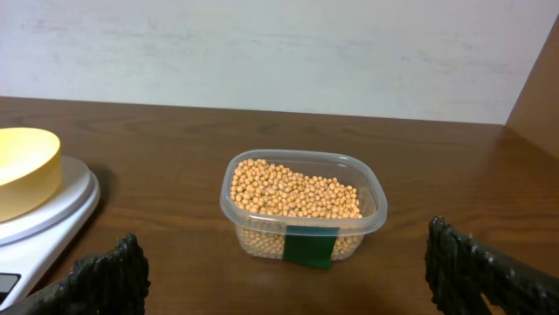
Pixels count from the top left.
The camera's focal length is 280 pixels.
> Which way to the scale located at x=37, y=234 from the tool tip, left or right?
left
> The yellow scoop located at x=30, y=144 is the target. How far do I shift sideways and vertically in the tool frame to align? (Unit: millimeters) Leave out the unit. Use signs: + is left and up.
(274, -46)
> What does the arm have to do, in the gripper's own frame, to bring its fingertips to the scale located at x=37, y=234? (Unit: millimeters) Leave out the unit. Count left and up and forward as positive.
(228, -108, 138)
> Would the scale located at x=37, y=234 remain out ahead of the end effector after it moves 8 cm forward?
Yep.
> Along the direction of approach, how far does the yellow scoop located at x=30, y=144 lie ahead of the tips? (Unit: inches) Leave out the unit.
8.4
